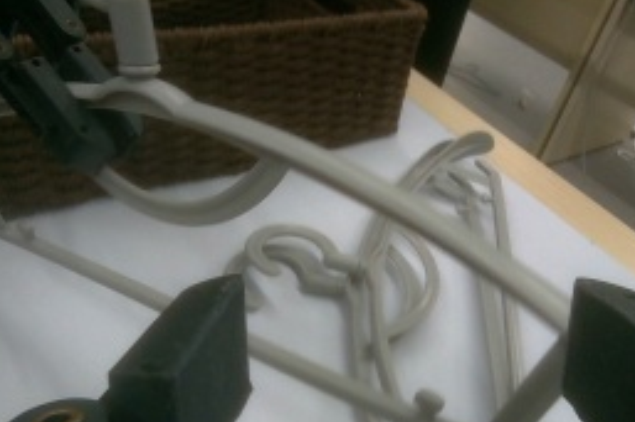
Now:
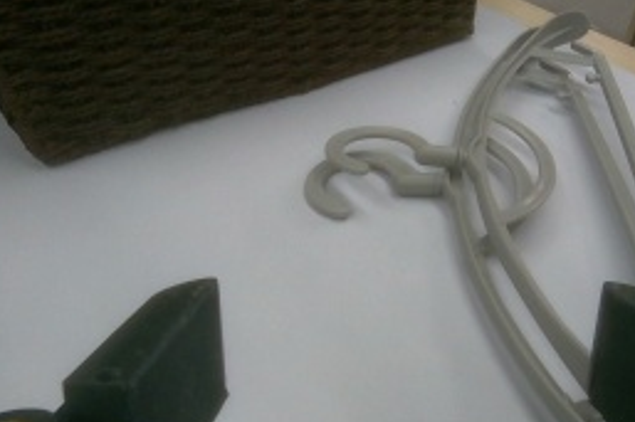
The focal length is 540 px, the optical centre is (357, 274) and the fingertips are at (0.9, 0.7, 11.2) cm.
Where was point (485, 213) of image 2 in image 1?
[373, 323]
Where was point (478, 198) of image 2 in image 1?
[370, 307]
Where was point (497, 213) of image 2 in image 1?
[382, 326]
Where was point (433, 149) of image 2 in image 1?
[339, 256]
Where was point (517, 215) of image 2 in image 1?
[399, 329]
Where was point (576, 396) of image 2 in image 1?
out of view
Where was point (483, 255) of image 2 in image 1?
[366, 360]
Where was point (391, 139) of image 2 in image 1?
[306, 239]
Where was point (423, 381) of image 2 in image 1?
out of view
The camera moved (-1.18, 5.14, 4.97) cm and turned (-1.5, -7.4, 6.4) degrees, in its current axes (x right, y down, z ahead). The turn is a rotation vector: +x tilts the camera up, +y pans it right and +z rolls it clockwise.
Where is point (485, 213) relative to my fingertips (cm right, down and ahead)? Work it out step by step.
Same point in image 1: (373, 323)
Lens distortion: small
Corrected for the turn = (373, 323) rotated by (1.5, 7.4, -6.4) degrees = (448, 303)
Disparity in y = 303 - 213 = 90 px
Pixels from centre = 303 - 274 = 29 px
Depth = (focal length * move down - pixels from centre * move ahead) / disparity = (540 * 5.14 - 29 * 4.97) / 90 = (2775.6 - 144.13) / 90 = 2631.47 / 90 = 29.2 cm
Right of the camera = (x - centre x) * depth / focal length = (485 - 357) * 29.2 / 540 = 6.9 cm
Down from the camera = (y - centre y) * depth / focal length = (213 - 274) * 29.2 / 540 = -3.3 cm
From the fingertips = (right, down, depth) - fingertips = (6.9, -3.3, 29.2) - (0.9, 0.7, 11.2) = (6.0, -4.0, 18.0) cm
Between the fingers? no
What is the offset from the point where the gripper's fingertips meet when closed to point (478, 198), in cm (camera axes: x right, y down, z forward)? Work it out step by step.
Same point in image 1: (370, 307)
Lens distortion: small
Corrected for the turn = (370, 307) rotated by (1.5, 7.4, -6.4) degrees = (443, 288)
Disparity in y = 288 - 198 = 90 px
Pixels from centre = 288 - 274 = 14 px
Depth = (focal length * move down - pixels from centre * move ahead) / disparity = (540 * 5.14 - 14 * 4.97) / 90 = (2775.6 - 69.58) / 90 = 2706.02 / 90 = 30.1 cm
Right of the camera = (x - centre x) * depth / focal length = (478 - 357) * 30.1 / 540 = 6.7 cm
Down from the camera = (y - centre y) * depth / focal length = (198 - 274) * 30.1 / 540 = -4.2 cm
From the fingertips = (right, down, depth) - fingertips = (6.7, -4.2, 30.1) - (0.9, 0.7, 11.2) = (5.8, -4.9, 18.9) cm
Between the fingers? no
